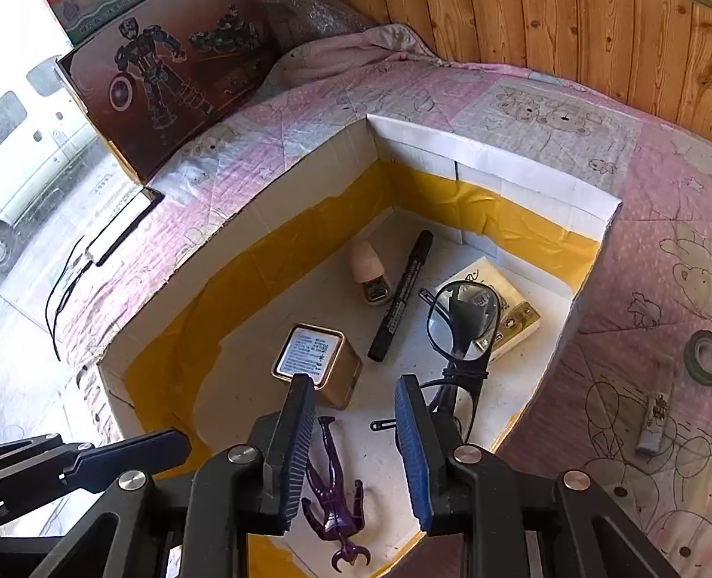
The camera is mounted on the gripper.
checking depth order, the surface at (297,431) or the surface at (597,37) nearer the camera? The closer one is the surface at (297,431).
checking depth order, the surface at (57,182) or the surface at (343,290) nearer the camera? The closer one is the surface at (343,290).
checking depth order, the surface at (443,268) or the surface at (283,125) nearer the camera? The closer one is the surface at (443,268).
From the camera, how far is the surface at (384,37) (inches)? 23.1 in, roughly.
